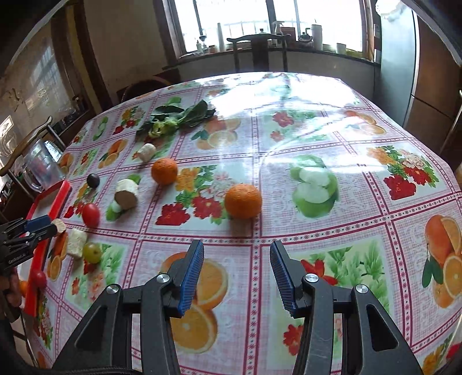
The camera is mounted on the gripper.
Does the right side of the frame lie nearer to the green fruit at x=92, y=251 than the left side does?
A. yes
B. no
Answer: B. no
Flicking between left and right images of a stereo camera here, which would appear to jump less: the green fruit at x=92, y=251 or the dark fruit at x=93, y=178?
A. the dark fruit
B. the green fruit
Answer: A. the dark fruit
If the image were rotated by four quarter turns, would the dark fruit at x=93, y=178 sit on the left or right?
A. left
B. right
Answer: A. left
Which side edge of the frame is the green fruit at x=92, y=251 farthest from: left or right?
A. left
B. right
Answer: B. right
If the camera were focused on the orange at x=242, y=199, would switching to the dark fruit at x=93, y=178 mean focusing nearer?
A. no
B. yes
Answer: A. no
